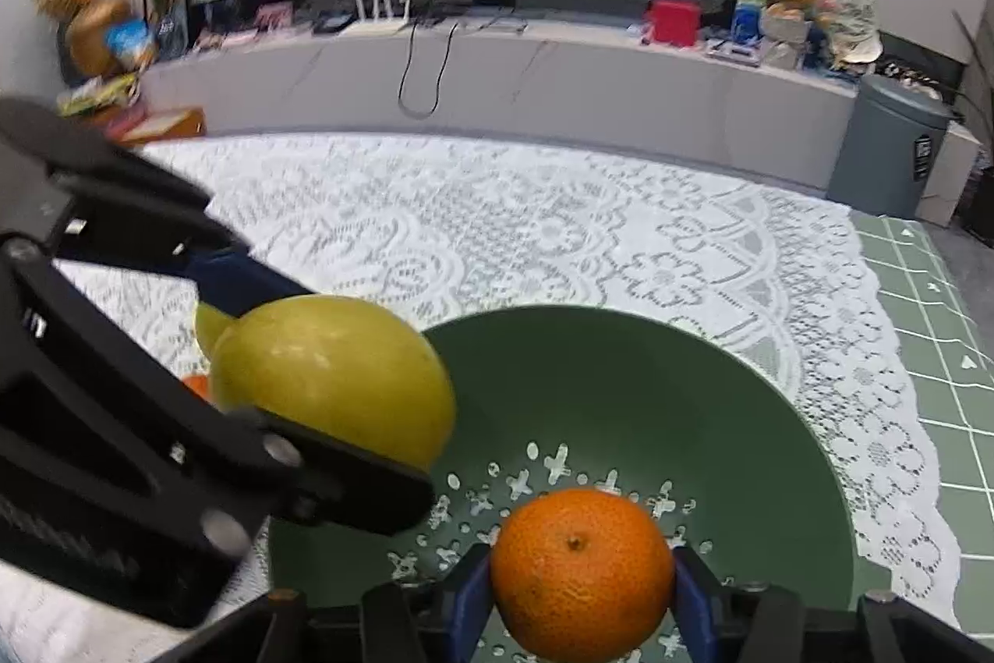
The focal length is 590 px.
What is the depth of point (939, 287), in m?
0.45
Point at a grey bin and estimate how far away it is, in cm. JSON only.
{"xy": [897, 137], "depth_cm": 110.7}
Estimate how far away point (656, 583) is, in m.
0.12
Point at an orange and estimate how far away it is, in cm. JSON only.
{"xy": [581, 576], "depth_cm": 11.8}
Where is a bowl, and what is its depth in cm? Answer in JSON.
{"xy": [671, 379], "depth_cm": 25.1}
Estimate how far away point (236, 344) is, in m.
0.12
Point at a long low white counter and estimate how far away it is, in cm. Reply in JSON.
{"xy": [515, 67], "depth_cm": 136.3}
